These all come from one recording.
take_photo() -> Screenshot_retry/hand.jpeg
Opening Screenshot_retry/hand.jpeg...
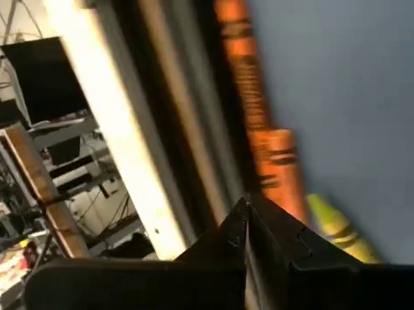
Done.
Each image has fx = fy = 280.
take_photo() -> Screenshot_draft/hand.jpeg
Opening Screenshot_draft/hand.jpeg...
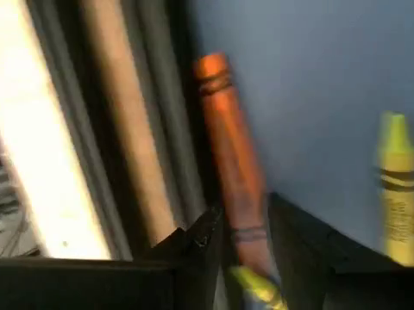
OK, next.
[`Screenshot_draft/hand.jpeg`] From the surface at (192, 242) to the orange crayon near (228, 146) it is 1.7 in.
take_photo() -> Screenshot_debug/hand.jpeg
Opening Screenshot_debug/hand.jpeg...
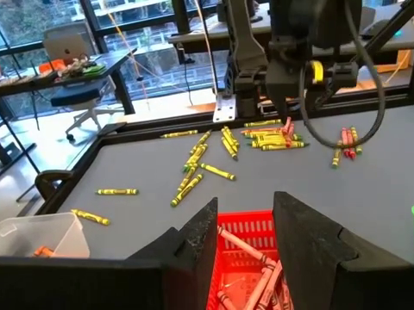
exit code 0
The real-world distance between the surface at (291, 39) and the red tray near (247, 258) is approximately 11.6 in.
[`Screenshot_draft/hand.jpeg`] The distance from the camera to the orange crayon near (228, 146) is 4.0 in.
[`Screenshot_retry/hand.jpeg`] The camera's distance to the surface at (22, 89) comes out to 72.6 in.
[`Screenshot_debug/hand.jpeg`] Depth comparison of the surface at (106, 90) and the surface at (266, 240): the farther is the surface at (106, 90).
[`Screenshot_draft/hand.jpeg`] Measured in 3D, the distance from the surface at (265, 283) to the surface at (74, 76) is 4.6 in.
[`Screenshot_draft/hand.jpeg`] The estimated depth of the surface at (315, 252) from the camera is 2.5 in.
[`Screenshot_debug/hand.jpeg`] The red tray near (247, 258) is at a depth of 13.1 in.
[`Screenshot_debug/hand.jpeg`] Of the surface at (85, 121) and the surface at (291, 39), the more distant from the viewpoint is the surface at (85, 121).
